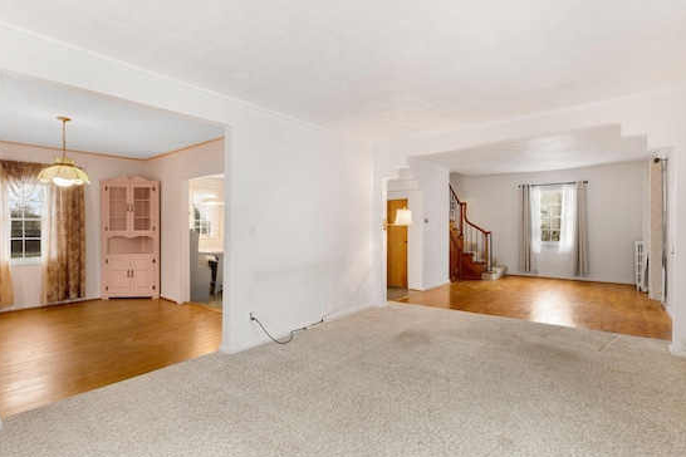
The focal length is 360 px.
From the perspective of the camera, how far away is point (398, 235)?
7.46 m

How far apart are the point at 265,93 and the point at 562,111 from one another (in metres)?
3.23

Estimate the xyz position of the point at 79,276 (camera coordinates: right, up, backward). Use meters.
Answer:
(-4.44, -0.82, -6.36)

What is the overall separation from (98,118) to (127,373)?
9.92 ft

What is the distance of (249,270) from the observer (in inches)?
154

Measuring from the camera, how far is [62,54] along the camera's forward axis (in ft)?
8.78

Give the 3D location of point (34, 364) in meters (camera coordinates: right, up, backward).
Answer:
(-2.86, -1.27, -3.51)

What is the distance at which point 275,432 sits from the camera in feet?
7.45

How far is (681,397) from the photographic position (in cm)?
255

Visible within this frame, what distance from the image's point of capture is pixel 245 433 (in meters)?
2.27

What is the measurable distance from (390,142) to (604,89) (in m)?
2.81

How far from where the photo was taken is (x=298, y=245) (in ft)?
14.7

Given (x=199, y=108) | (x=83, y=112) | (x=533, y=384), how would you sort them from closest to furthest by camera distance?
(x=533, y=384)
(x=199, y=108)
(x=83, y=112)

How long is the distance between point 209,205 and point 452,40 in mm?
7903

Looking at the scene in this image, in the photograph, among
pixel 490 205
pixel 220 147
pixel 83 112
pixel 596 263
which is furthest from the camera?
pixel 490 205

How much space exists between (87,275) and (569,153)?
897 cm

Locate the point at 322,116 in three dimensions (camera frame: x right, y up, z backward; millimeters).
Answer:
(-235, 1326, -4287)

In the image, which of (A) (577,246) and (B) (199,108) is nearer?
(B) (199,108)

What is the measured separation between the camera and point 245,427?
7.66 feet

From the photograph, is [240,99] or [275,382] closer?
[275,382]

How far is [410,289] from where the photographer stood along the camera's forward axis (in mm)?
7146

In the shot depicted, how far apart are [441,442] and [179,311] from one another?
15.2 ft

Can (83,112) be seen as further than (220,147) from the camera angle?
No
